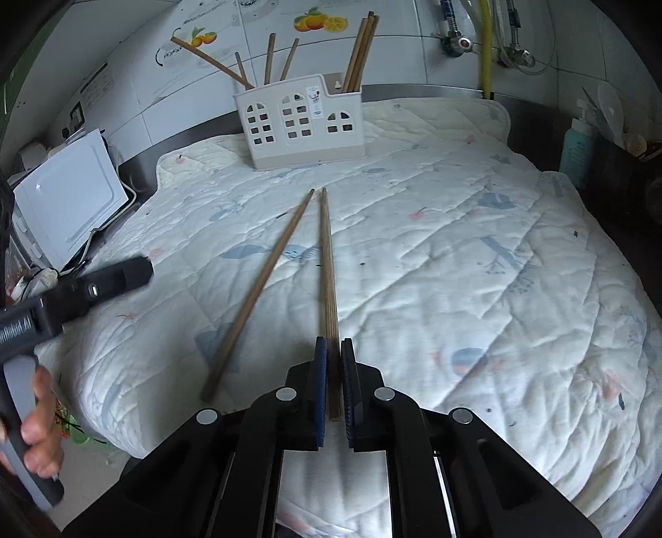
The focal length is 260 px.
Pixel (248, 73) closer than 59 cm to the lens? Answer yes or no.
yes
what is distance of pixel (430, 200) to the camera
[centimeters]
23.4
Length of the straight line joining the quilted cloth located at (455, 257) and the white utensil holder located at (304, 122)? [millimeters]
294
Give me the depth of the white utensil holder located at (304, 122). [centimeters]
32.2
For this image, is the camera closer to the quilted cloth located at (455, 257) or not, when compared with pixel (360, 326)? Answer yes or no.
no
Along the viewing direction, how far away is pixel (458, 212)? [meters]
0.210
